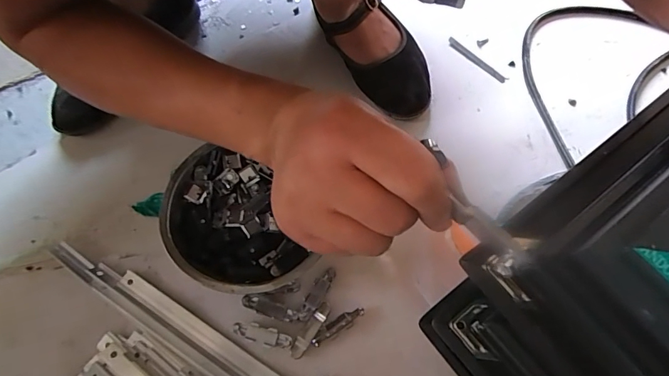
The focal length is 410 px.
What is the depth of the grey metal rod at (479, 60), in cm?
56.0
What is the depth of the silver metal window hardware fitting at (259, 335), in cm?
41.2
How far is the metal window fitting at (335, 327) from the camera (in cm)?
41.7
